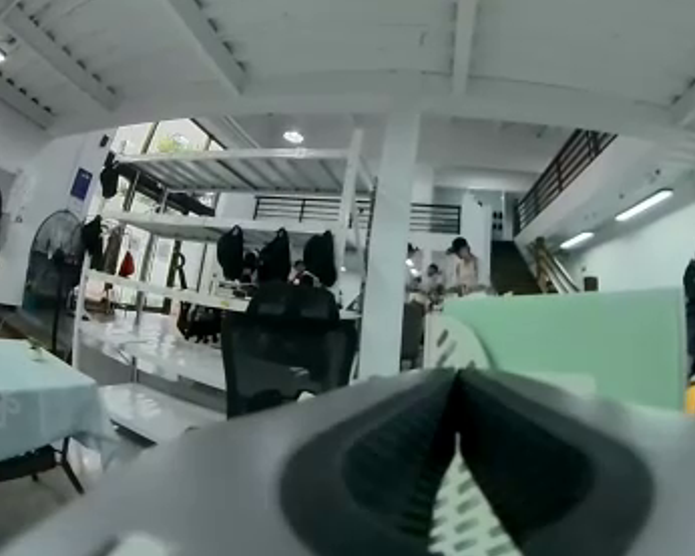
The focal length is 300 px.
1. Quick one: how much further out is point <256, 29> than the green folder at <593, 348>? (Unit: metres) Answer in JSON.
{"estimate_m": 1.69}
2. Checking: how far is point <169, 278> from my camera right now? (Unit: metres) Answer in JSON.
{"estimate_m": 6.81}
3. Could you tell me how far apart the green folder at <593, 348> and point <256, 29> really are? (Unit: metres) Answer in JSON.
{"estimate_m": 2.67}
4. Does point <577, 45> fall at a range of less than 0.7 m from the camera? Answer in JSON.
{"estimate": false}
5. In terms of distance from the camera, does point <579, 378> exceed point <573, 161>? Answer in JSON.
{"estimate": false}
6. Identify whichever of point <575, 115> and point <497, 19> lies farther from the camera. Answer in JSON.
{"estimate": "point <575, 115>"}
